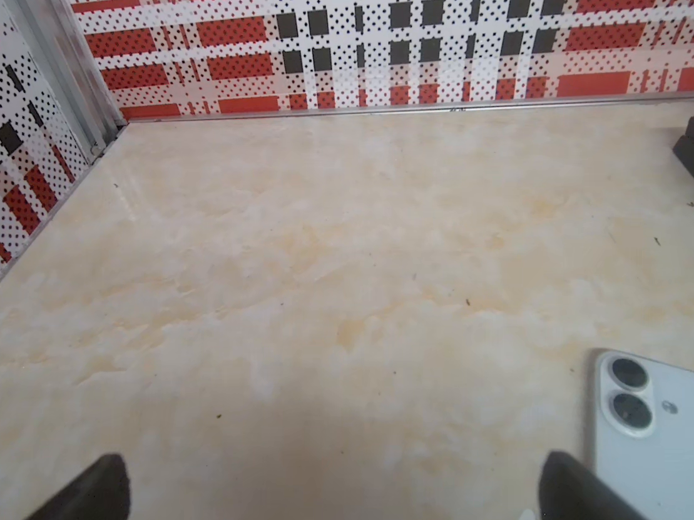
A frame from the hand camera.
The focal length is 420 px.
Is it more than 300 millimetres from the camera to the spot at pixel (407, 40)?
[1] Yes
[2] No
[1]
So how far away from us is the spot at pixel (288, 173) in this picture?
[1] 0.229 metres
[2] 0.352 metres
[2]
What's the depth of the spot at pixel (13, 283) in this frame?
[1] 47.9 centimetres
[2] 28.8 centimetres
[2]
